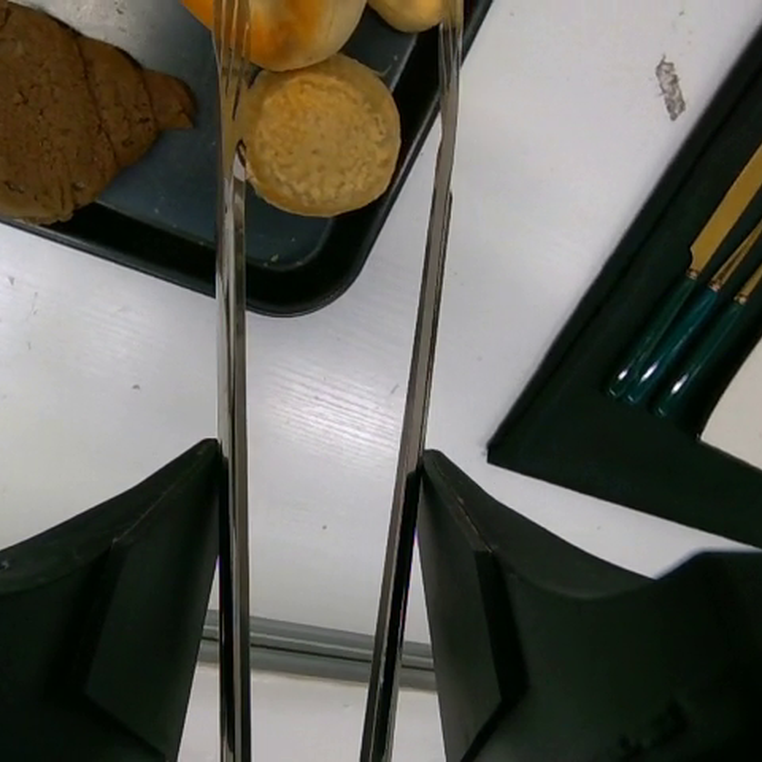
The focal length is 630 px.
Would the green-handled cutlery at column 750, row 178 sit on the left once the photo is rotated through 180 degrees?
A: yes
B: no
A: yes
To grab the round bun at column 319, row 126 from the side while staying clear of the green-handled cutlery at column 750, row 178, approach from its right or left side, camera's view?
A: left
B: right
A: left
